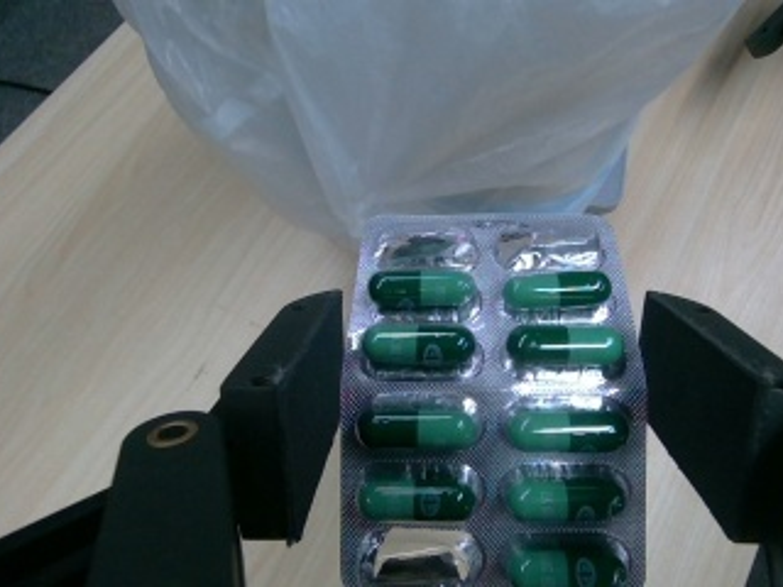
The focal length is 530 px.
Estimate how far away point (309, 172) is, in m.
0.210
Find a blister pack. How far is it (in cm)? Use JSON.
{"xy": [493, 387], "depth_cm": 8.6}
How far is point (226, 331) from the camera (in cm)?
35.5
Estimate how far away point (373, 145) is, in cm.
19.0
